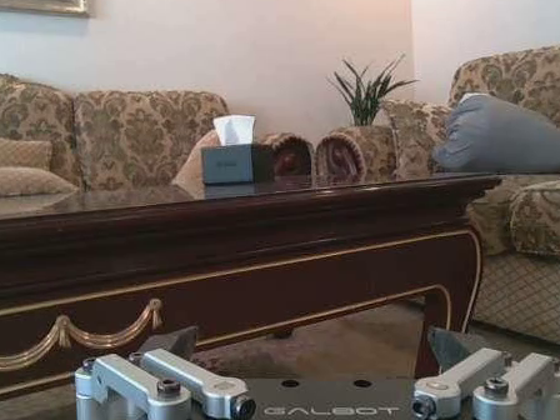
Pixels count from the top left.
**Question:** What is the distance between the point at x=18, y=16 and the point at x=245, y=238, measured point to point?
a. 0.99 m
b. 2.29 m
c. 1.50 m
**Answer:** b.

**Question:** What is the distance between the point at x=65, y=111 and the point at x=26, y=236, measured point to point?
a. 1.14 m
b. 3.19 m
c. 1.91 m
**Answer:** c.

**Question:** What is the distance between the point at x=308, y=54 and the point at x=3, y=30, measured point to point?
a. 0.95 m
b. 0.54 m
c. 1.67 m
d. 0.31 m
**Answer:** c.

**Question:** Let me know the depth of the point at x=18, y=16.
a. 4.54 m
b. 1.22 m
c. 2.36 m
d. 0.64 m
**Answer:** c.

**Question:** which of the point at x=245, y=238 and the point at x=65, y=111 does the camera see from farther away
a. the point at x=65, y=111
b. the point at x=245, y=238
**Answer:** a.

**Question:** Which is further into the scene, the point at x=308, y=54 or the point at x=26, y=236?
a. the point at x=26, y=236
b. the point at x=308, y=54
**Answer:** b.

